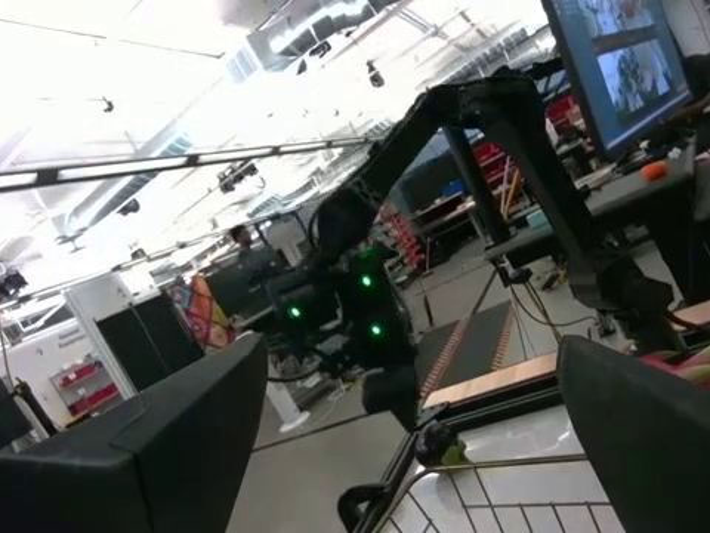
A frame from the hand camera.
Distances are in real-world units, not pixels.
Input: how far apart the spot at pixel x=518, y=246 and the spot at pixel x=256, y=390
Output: 108.7cm
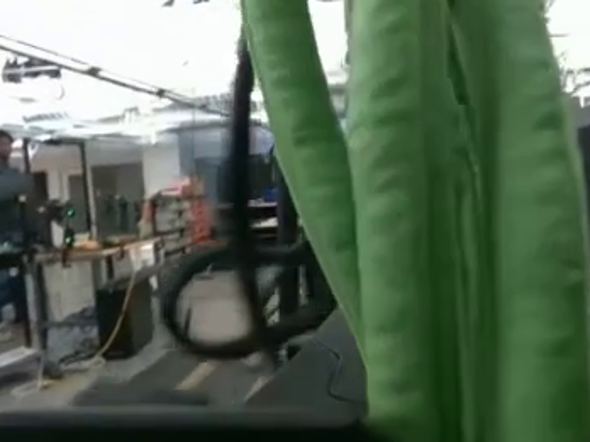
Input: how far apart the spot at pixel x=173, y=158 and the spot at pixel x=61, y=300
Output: 159.3cm
